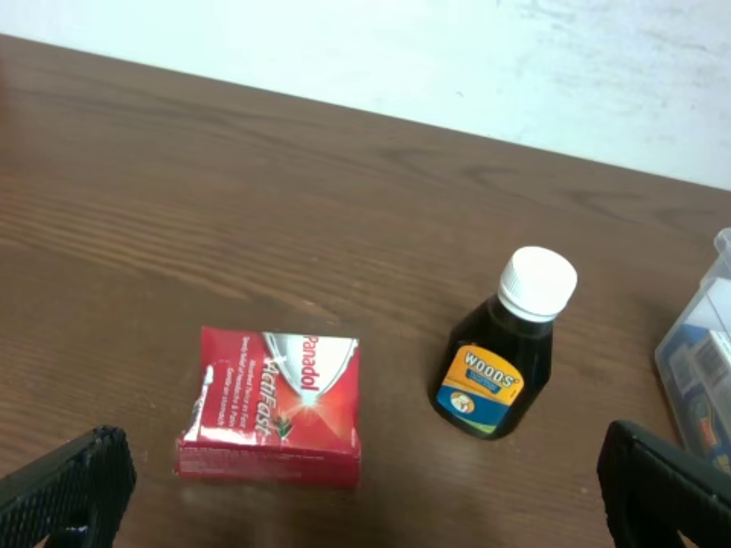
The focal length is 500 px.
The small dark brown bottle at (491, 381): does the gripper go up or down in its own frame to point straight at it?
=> You'd move down.
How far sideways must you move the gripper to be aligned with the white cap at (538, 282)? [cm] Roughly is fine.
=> Should be 8 cm to the right.
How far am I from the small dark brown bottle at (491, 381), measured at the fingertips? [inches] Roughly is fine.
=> Something like 7 in.
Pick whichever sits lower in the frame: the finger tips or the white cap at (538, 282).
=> The finger tips are lower in the frame.
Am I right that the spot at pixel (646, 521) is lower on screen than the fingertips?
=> Yes.
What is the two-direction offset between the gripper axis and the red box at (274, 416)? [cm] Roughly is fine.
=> Move the gripper 4 cm to the left and 9 cm down.
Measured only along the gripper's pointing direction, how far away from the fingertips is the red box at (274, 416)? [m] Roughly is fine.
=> It's 0.11 m.
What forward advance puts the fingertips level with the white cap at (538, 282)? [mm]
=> Still 121 mm.
